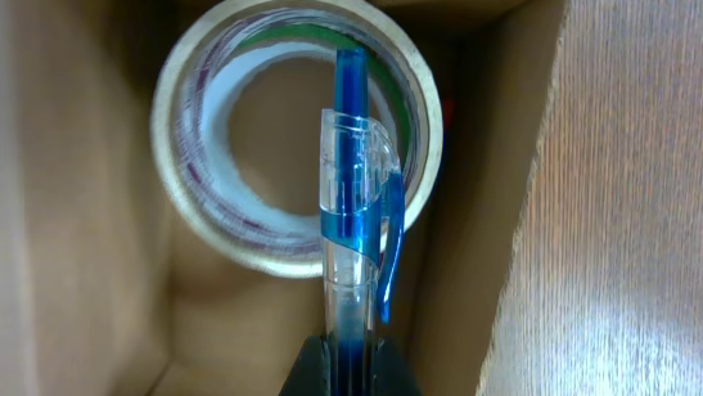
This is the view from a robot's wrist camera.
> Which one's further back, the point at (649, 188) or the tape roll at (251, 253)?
The point at (649, 188)
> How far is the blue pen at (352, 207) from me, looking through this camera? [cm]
Approx. 7.7 cm
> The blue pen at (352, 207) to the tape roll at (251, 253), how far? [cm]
Approx. 7.3 cm
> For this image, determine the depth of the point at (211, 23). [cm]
Approx. 12.4 cm
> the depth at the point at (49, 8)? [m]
Approx. 0.117 m
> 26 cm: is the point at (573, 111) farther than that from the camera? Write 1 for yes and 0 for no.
0
